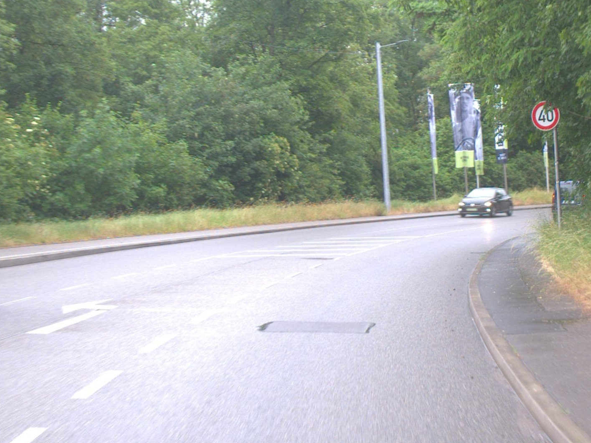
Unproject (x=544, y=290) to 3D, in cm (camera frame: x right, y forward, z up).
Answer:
(350, 2015, -96)

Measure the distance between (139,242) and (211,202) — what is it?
2548 centimetres

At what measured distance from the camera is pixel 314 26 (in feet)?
249

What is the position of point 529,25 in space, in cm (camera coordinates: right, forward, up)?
(395, 2417, 329)

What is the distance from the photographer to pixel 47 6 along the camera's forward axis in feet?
190

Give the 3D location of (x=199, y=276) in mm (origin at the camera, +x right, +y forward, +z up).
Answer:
(-1703, 25301, -964)

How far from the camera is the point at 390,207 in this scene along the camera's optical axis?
72.0 m

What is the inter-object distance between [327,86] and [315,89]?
2.26ft

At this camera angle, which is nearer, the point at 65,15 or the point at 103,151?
the point at 103,151

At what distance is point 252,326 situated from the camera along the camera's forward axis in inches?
642

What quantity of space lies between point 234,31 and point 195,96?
49.3ft

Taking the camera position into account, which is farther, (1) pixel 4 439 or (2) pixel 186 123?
(2) pixel 186 123

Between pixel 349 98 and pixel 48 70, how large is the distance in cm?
2029

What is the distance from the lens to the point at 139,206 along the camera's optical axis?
54539mm

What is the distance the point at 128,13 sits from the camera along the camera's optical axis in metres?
76.6

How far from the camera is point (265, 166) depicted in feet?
218

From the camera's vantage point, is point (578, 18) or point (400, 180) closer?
point (578, 18)

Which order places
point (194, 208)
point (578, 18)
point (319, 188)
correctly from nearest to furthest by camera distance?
point (578, 18) → point (194, 208) → point (319, 188)

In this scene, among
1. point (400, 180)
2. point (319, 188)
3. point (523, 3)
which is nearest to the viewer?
point (523, 3)

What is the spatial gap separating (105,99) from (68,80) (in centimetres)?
542

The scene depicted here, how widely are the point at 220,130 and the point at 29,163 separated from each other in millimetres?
21754

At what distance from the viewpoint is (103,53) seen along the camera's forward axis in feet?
201

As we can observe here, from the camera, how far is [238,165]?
64746 millimetres
